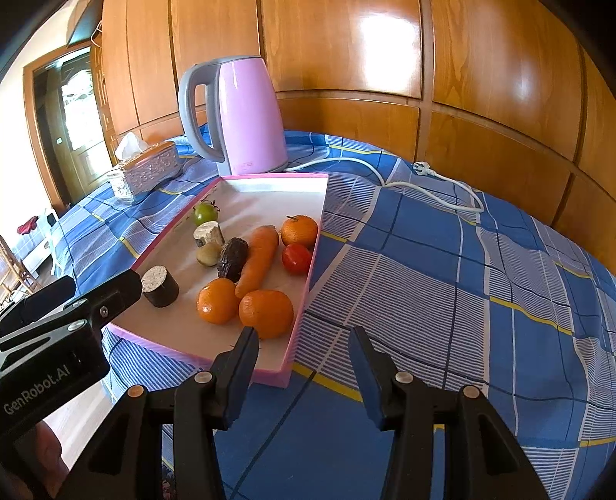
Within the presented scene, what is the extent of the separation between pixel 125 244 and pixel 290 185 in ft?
0.887

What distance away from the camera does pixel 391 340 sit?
0.563ft

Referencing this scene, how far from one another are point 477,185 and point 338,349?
47.2 centimetres

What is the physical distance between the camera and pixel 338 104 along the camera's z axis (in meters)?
0.425

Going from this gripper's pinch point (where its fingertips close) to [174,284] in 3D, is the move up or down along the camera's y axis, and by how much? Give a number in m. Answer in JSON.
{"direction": "up", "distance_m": 0.021}

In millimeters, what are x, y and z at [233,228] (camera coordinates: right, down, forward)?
(-88, -51, 288)

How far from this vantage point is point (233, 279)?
20.1 centimetres

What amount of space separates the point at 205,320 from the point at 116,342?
0.344 ft

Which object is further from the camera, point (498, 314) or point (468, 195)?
point (468, 195)

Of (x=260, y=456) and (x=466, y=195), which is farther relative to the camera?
(x=466, y=195)

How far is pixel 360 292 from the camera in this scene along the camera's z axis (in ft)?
0.691

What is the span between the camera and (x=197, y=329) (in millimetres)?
182

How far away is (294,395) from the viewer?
5.67 inches

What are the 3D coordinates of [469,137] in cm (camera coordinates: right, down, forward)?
(33.4, -26.2, 33.1)

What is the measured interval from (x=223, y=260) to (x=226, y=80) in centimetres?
30.5

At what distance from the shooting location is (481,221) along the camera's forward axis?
11.43 inches

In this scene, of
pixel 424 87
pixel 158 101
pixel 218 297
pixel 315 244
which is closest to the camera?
pixel 218 297

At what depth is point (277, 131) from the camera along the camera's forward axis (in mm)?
369

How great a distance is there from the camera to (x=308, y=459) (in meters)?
0.111

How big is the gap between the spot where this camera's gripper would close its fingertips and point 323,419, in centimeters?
6.2

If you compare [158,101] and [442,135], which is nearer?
[442,135]

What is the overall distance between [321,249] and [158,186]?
1.484ft

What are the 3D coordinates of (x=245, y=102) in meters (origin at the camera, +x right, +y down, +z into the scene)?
(-0.093, -0.270, 0.307)

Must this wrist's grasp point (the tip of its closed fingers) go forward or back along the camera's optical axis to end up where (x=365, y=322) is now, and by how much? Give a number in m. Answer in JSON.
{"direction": "forward", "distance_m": 0.055}

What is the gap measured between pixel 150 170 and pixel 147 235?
0.765ft

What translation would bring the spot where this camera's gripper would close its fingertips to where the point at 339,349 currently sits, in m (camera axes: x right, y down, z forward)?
(0.026, 0.024, 0.039)

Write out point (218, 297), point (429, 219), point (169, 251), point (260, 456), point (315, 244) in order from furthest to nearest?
1. point (429, 219)
2. point (169, 251)
3. point (315, 244)
4. point (218, 297)
5. point (260, 456)
